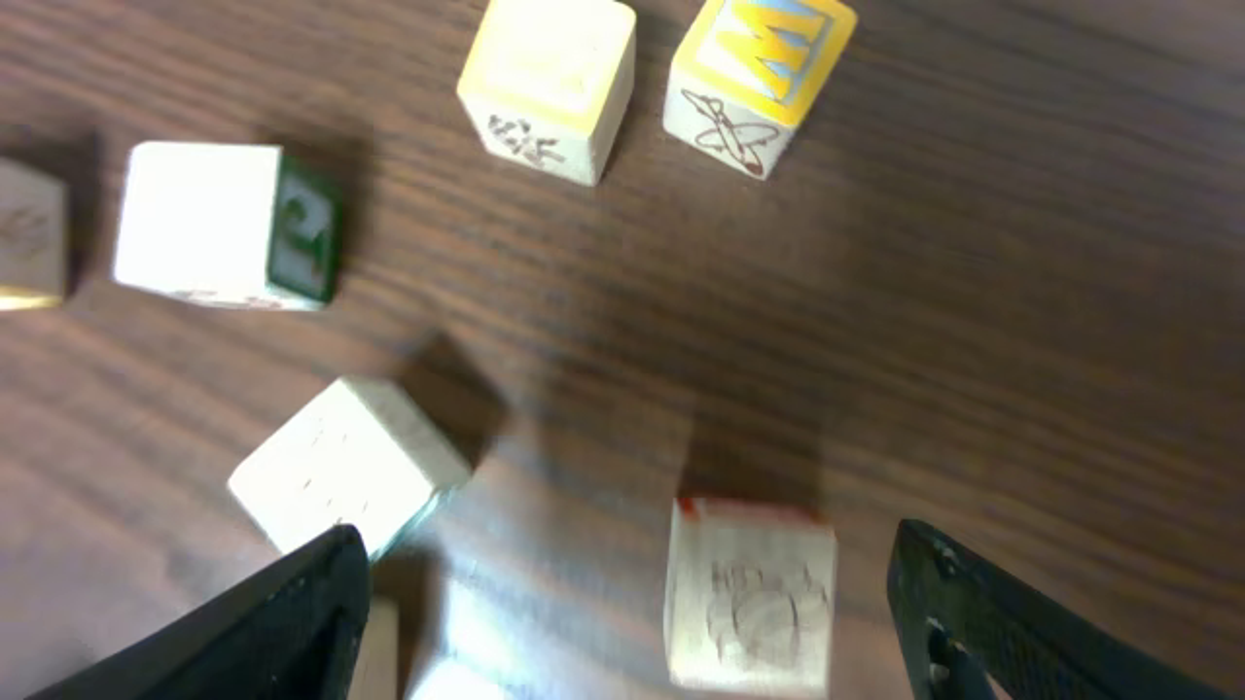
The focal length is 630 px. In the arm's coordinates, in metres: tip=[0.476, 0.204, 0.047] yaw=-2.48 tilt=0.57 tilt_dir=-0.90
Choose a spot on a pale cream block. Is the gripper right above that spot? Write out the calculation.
Pale cream block: at (753, 553)
Where the gripper would land: (618, 527)
Gap right in the image ≈ 0.026 m
Gap up in the image ≈ 0.000 m
Image right, in the arm's axes = (cos(yaw), sin(yaw)) = (cos(-2.48), sin(-2.48)) = (-0.789, -0.614)
Image up, in the arm's axes = (-sin(yaw), cos(yaw)) = (0.614, -0.789)
Move = gap right × image right + gap up × image up = 0.026 × (-0.789, -0.614) + 0.000 × (0.614, -0.789) = (-0.021, -0.016) m
Target = tip + move = (0.476, 0.204) + (-0.021, -0.016) = (0.455, 0.188) m
Distance to move = √((-0.021)² + (-0.016)²) = 0.026 m
Lined up (within 0.02 m)? 0.026 ≥ 0.02, so no
